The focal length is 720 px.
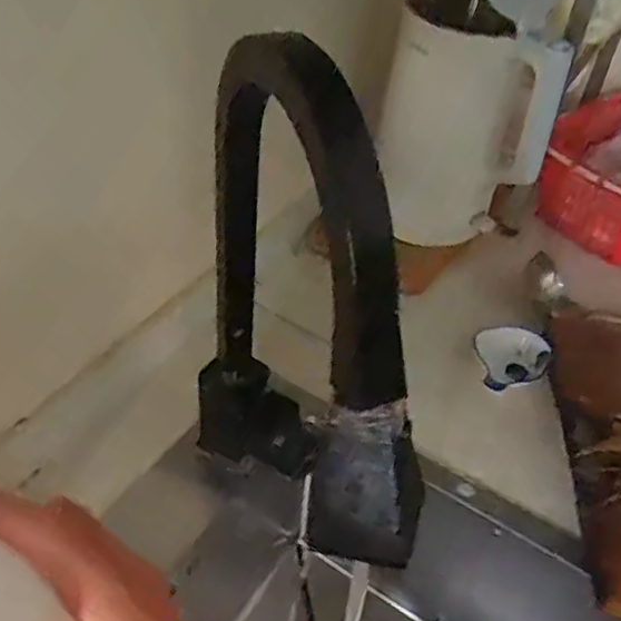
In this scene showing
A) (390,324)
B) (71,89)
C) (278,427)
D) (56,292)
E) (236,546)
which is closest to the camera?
(390,324)

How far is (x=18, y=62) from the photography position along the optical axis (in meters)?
0.649

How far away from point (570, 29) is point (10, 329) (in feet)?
2.891

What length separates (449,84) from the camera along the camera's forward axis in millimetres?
862

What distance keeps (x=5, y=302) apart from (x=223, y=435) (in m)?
0.307

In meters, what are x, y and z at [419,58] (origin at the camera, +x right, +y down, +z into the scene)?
(0.125, -0.290, 0.821)

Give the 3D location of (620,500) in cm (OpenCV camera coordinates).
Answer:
(26.1, 16.0, 60.4)

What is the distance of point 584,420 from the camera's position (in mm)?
649

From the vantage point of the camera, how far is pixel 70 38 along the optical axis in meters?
0.627

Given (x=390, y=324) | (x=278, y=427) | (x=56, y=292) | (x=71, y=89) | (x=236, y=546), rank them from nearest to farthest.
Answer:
(x=390, y=324) → (x=278, y=427) → (x=71, y=89) → (x=56, y=292) → (x=236, y=546)

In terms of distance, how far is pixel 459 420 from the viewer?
0.703m

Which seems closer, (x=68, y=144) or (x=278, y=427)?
(x=278, y=427)

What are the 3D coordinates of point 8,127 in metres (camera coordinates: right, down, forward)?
(-0.288, -0.175, 0.682)

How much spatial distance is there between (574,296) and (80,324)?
0.572 m

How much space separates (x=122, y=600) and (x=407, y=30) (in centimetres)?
69.1

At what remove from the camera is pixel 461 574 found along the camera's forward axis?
708 millimetres

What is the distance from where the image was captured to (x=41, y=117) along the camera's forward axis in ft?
2.207

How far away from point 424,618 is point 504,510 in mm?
208

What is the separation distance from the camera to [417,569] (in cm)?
73.4

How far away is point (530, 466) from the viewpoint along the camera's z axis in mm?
681

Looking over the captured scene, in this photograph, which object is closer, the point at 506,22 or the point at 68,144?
the point at 68,144

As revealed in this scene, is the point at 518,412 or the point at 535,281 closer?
the point at 518,412

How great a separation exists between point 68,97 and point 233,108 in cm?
32.4
